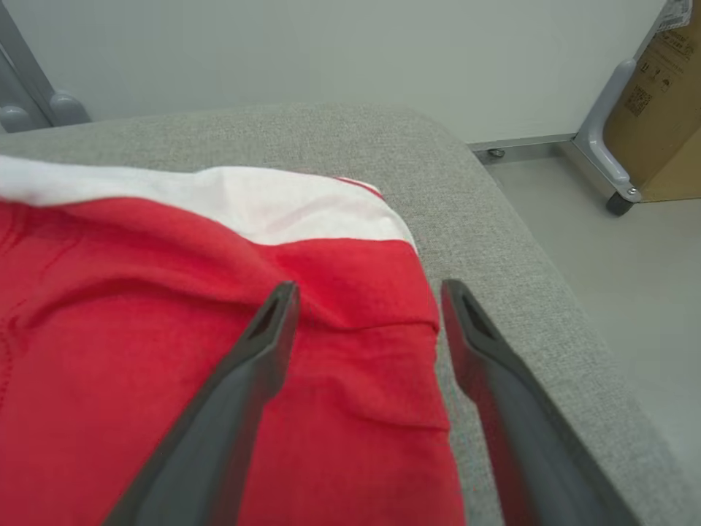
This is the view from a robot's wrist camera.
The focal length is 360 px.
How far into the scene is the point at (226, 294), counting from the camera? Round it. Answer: About 14 cm.
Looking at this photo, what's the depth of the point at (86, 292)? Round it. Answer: About 14 cm.
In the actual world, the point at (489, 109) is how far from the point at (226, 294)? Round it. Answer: About 60 cm.
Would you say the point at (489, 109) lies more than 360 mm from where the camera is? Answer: Yes.
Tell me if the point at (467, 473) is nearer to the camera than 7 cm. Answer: No.
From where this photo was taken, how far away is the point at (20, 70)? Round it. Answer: About 42 cm.
